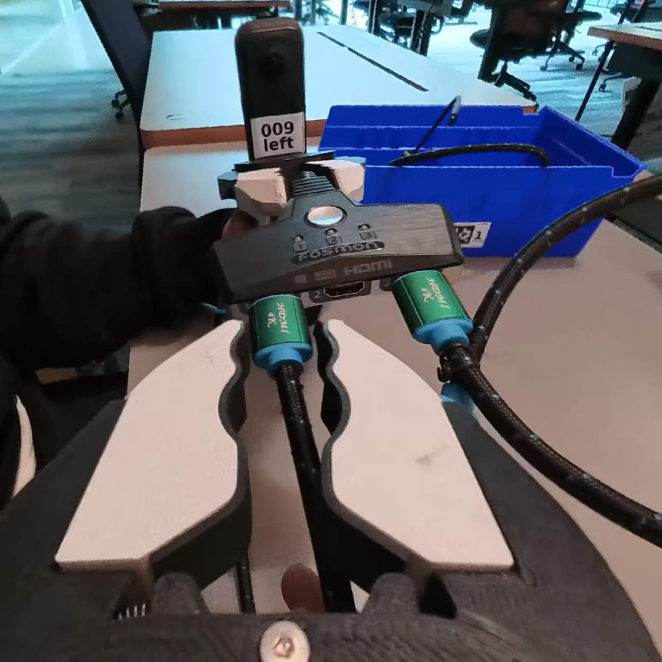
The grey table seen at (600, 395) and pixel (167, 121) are 76.2 cm apart.
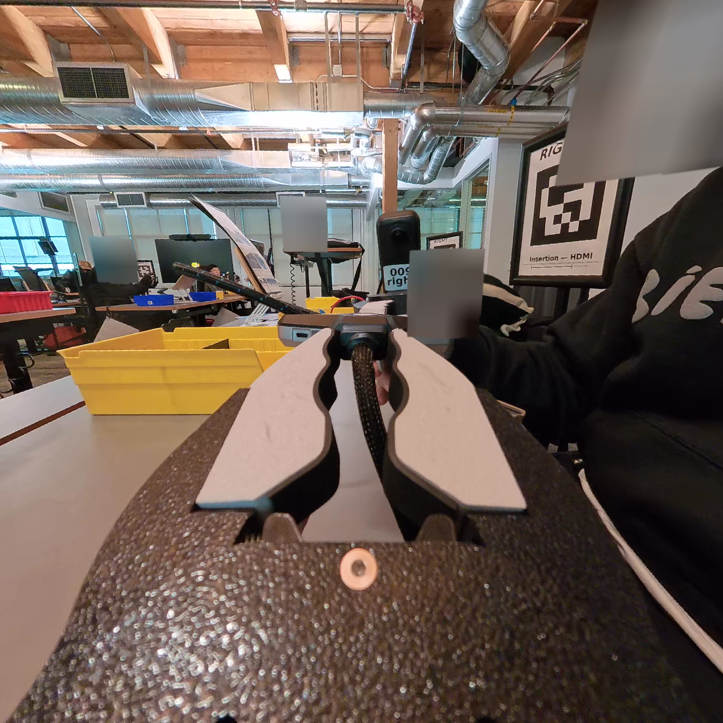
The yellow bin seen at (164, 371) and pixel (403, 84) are 405.5 cm apart.
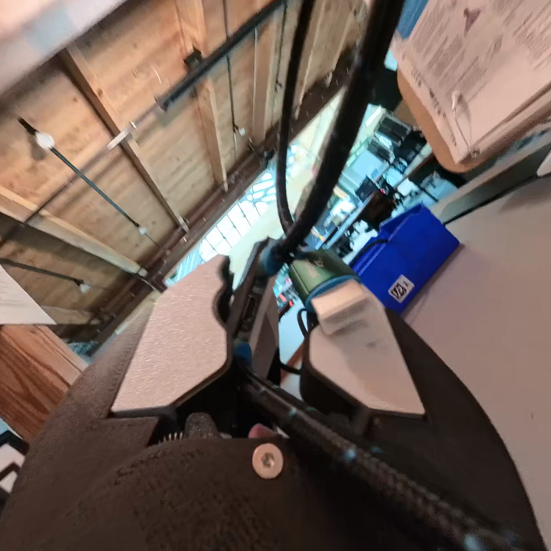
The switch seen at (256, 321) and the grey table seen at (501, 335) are 26.0 cm apart.
